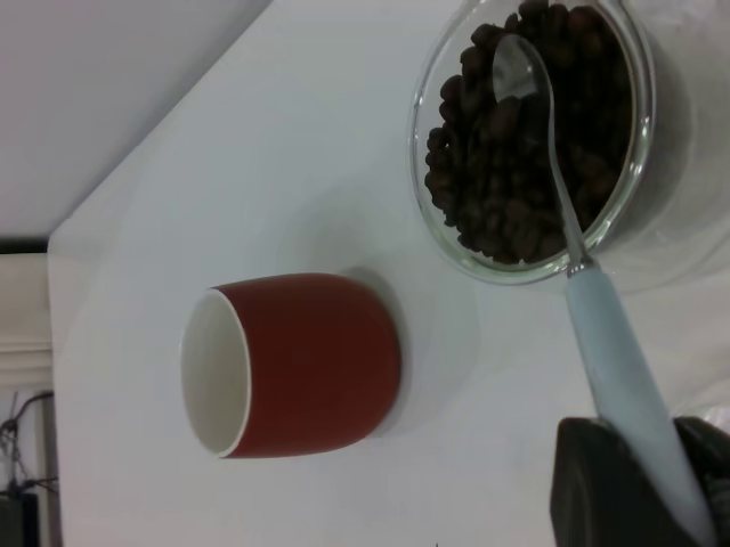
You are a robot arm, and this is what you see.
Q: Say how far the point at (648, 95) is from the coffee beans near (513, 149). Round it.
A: about 0.04 metres
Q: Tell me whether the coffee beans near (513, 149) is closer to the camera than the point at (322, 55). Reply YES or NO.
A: YES
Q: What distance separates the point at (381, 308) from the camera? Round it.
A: about 0.35 metres
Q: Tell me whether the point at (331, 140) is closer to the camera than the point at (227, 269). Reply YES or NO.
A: YES
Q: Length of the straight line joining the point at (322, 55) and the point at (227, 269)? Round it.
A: about 0.17 metres
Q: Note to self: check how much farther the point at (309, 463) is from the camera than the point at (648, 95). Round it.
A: about 0.25 metres
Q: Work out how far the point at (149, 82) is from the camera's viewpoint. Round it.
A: about 0.55 metres
